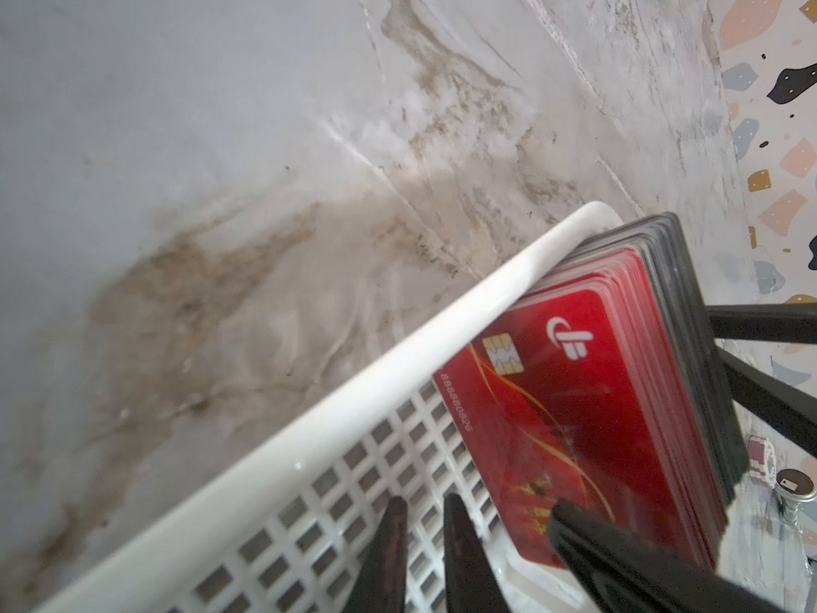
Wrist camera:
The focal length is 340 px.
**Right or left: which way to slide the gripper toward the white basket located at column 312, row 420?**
Left

